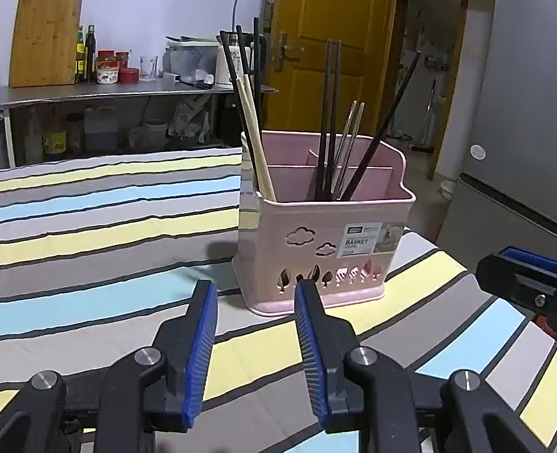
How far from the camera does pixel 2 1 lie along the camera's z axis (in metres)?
0.899

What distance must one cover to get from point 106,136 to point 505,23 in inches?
64.76

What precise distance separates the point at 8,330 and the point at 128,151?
142.3cm

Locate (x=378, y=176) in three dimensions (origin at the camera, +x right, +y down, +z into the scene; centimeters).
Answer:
(9.9, -4.8, 33.0)

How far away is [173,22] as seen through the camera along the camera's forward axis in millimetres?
1432

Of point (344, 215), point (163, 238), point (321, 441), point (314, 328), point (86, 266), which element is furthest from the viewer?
point (163, 238)

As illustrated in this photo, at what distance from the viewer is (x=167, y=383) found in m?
0.074

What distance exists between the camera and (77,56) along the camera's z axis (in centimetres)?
120.7

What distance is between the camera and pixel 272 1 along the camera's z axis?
1.407m

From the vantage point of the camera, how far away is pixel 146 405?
0.219 feet

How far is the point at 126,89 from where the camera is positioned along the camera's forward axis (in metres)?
1.166

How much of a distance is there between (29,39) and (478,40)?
3.105 metres

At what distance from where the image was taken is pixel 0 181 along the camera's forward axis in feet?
1.417

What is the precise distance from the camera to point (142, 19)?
133.8 cm

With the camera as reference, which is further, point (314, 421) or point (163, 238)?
point (163, 238)

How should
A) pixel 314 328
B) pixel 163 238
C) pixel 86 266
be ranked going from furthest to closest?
pixel 163 238, pixel 86 266, pixel 314 328

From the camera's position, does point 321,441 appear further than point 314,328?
Yes

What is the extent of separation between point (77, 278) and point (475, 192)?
1.170 metres

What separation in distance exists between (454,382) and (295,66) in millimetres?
1681

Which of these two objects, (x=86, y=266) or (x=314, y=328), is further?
(x=86, y=266)

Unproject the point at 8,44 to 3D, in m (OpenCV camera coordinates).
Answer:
(-1.183, -0.777, 1.019)

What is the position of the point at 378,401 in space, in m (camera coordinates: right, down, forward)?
(0.022, 0.038, 0.066)

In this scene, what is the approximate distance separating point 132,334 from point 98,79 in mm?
1384
